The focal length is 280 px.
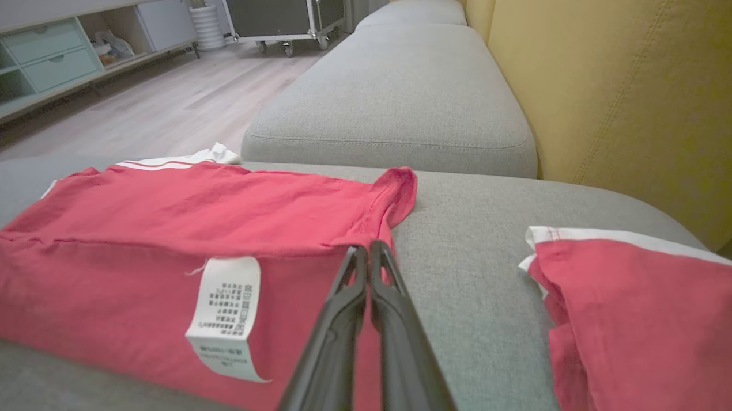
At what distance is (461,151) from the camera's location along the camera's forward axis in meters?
0.46

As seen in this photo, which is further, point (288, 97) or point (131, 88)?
point (131, 88)

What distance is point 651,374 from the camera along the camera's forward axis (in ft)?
0.39

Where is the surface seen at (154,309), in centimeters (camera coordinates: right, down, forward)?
(-12.7, 6.2, 16.3)

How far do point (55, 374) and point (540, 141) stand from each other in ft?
2.13

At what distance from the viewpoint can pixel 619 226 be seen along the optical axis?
0.27 metres

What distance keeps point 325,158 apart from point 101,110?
2044 millimetres

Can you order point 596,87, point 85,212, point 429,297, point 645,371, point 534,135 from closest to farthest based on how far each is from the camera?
point 645,371 → point 429,297 → point 85,212 → point 596,87 → point 534,135

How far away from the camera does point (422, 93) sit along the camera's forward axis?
563 mm

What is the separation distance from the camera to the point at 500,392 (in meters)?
0.15

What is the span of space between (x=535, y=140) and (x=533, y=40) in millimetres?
270

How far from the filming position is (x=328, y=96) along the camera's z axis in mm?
581

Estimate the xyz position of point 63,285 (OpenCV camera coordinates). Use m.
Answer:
(-0.201, 0.052, 0.175)

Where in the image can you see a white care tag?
(226, 315)

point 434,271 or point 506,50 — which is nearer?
point 434,271

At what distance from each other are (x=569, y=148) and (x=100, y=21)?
301.6 cm

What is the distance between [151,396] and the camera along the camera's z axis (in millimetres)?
149

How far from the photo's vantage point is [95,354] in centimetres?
16.1
